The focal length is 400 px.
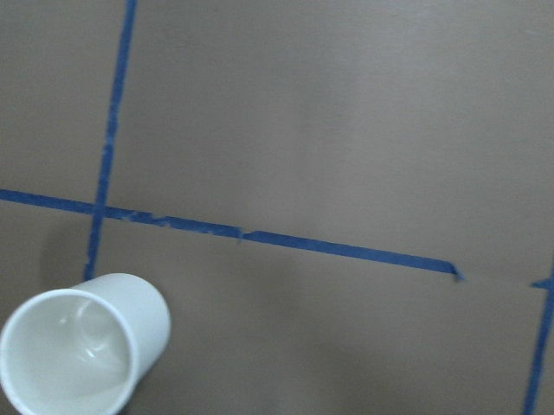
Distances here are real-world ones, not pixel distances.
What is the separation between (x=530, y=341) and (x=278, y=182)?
24.8 cm

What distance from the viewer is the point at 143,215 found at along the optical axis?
0.34 m

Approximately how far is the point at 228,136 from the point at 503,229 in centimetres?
24.1

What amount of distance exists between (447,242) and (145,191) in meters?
0.26

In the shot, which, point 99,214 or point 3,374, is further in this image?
point 99,214

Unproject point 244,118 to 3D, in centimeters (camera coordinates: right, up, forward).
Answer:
(-2.8, 7.4, 33.7)

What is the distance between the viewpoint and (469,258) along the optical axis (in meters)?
0.33

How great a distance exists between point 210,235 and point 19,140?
184mm

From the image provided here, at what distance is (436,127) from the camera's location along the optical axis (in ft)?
1.09

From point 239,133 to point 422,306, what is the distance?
211 mm

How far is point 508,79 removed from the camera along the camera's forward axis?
329mm

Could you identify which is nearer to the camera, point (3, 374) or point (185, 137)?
point (3, 374)

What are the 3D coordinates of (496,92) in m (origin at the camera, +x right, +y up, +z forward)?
(0.180, 0.094, 0.329)

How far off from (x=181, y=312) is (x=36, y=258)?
0.13 meters

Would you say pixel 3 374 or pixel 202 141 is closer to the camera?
pixel 3 374

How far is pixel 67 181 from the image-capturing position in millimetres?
342

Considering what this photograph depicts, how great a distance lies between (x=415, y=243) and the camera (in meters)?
0.33

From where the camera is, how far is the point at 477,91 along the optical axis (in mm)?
330

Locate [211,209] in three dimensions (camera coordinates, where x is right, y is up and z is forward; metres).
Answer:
(-0.056, -0.003, 0.339)

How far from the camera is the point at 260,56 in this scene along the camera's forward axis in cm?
33.6

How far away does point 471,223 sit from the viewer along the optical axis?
332mm
